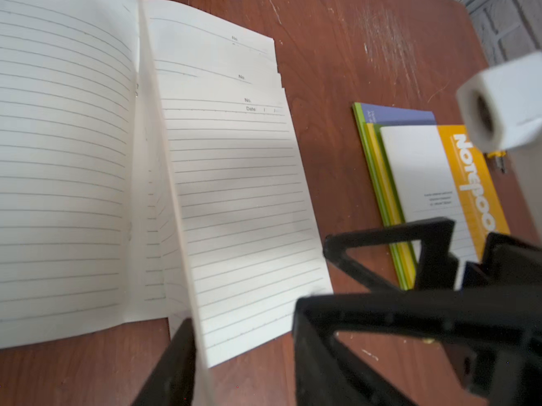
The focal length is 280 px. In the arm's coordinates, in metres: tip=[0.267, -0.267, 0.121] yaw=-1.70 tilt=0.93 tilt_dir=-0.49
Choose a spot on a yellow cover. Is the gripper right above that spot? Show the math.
Yellow cover: pixel (414, 172)
Spot straight below the gripper: (181, 309)
Error right in the picture ≈ 0.242 m
Error up in the picture ≈ 0.121 m
Picture right, in the arm's axes = (cos(yaw), sin(yaw)) = (cos(-1.70), sin(-1.70)) = (-0.129, -0.992)
Picture up, in the arm's axes = (-sin(yaw), cos(yaw)) = (0.992, -0.129)
Move = error right · picture right + error up · picture up = 0.242 · (-0.129, -0.992) + 0.121 · (0.992, -0.129) = (0.089, -0.256) m
Target = tip + move = (0.267, -0.267) + (0.089, -0.256) = (0.356, -0.523) m
Length of the move = √(0.089² + (-0.256)²) = 0.271 m
Lined up (within 0.02 m)? 0.271 ≥ 0.02, so no
